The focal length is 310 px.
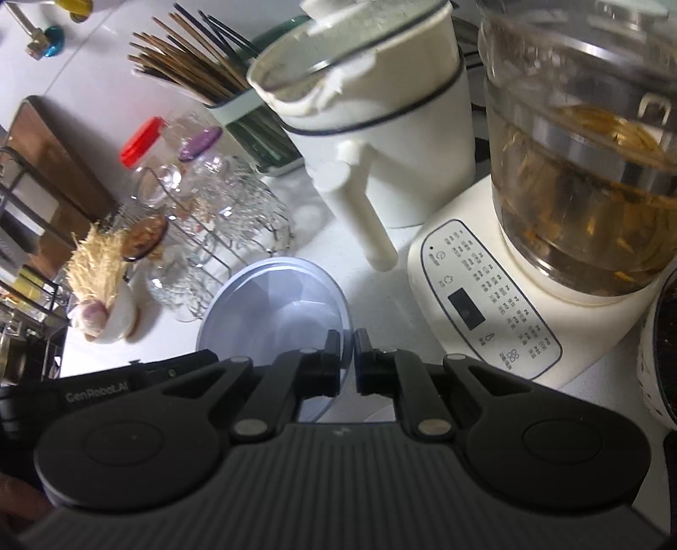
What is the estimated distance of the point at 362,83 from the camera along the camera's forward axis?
16.1 centimetres

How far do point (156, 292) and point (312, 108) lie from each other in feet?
0.778

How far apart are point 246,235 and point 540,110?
27.4 centimetres

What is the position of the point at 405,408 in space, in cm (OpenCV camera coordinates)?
(1.4, 3.4, 6.4)

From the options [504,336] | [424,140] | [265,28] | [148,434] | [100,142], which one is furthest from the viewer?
[100,142]

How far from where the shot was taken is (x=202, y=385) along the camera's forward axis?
78 mm

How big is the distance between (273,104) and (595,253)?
23.3 centimetres

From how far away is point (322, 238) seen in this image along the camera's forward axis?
1.108 ft

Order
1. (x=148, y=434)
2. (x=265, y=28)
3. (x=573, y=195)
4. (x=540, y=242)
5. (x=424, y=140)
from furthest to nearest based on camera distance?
(x=265, y=28)
(x=424, y=140)
(x=540, y=242)
(x=573, y=195)
(x=148, y=434)

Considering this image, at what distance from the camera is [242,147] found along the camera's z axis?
1.314ft

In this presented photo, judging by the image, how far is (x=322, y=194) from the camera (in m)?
0.186

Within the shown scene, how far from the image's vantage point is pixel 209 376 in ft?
0.267

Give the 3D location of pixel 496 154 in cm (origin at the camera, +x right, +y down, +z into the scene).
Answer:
(9.3, -6.4, 16.7)

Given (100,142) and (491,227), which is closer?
(491,227)

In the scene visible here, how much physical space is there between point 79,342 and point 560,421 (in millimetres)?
751

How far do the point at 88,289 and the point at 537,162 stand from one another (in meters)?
0.532

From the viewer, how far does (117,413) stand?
50 millimetres

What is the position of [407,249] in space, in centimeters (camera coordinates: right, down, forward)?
(6.0, -1.0, 29.0)

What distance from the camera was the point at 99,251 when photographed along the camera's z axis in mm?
366

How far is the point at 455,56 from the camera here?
0.183 m

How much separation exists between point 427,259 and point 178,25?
1.309ft

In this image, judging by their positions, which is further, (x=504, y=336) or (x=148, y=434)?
(x=504, y=336)

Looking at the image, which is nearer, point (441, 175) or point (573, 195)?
point (573, 195)
